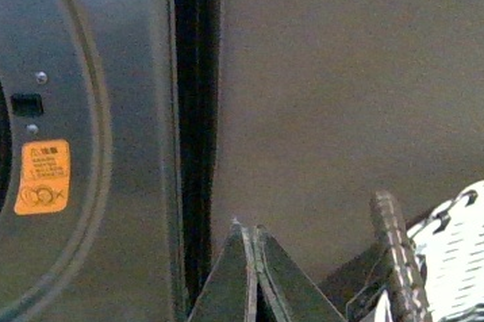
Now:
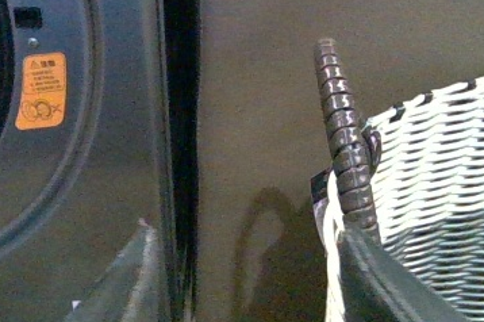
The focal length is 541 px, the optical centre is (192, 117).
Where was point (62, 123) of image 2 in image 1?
[66, 209]
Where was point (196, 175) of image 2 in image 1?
[209, 251]
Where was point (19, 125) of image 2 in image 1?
[18, 210]
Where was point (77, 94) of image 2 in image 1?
[81, 180]
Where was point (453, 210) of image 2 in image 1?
out of view
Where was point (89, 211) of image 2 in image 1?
[94, 294]
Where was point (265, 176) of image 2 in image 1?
hidden
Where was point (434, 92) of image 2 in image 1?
[476, 187]
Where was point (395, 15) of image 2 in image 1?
[432, 98]
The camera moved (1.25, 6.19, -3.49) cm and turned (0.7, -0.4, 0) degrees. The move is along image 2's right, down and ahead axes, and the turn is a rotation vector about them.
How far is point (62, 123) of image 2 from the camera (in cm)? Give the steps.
Same point in image 1: (66, 209)
Lens distortion: small
Corrected for the turn = (66, 209) rotated by (-0.7, 0.4, 0) degrees = (70, 216)
Disparity in y = 216 − 123 = 93 px
Pixels from centre = 216 − 117 = 99 px
Depth = (focal length × move down − pixels from centre × move ahead) / disparity = (541 × 6.19 − 99 × (-3.49)) / 93 = (3348.79 − (-345.51)) / 93 = 3694.3 / 93 = 39.7 cm
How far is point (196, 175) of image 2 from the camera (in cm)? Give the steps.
Same point in image 1: (209, 251)
Lens distortion: small
Corrected for the turn = (209, 251) rotated by (-0.7, 0.4, 0) degrees = (213, 258)
Disparity in y = 258 − 175 = 83 px
Pixels from centre = 258 − 117 = 141 px
Depth = (focal length × move down − pixels from centre × move ahead) / disparity = (541 × 6.19 − 141 × (-3.49)) / 83 = (3348.79 − (-492.09)) / 83 = 3840.88 / 83 = 46.3 cm
